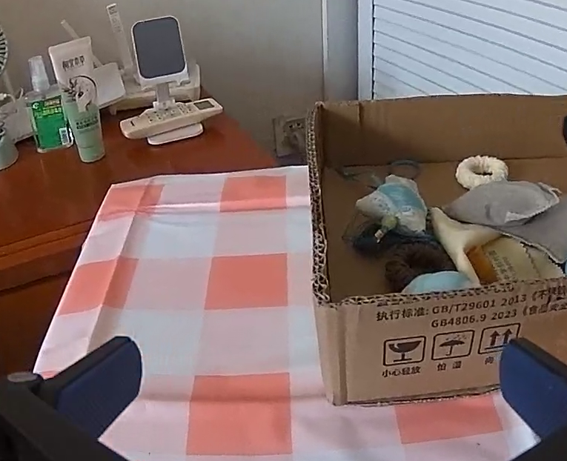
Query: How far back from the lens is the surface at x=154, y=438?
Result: About 27.7 cm
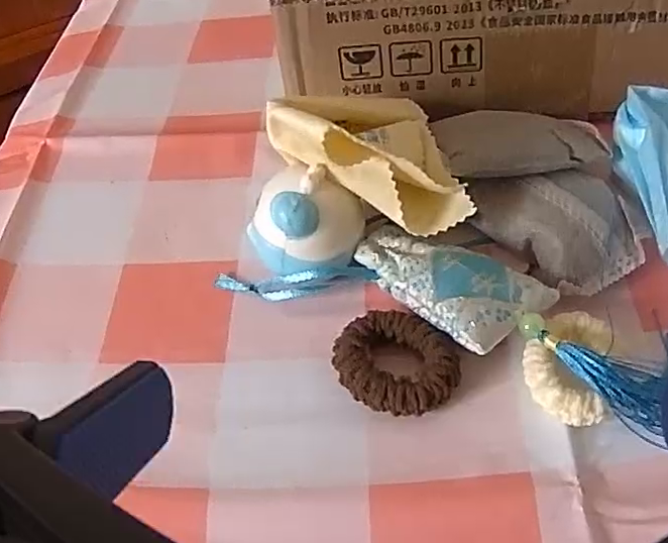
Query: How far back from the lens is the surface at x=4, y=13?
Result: About 67.0 cm
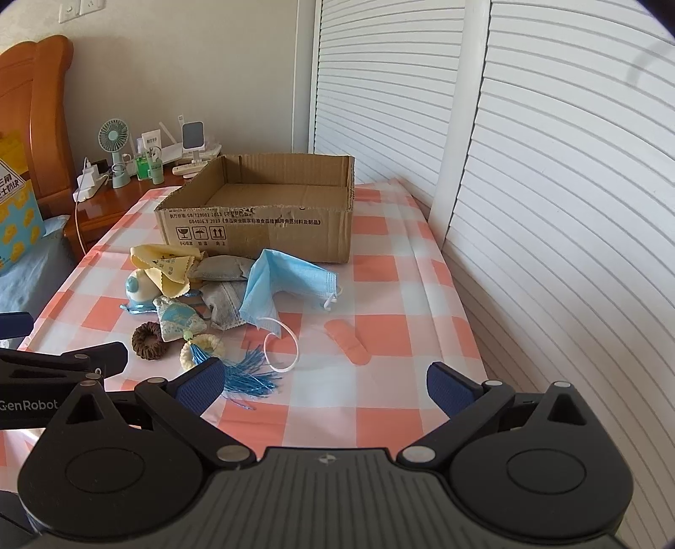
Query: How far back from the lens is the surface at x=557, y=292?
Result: About 31.3 cm
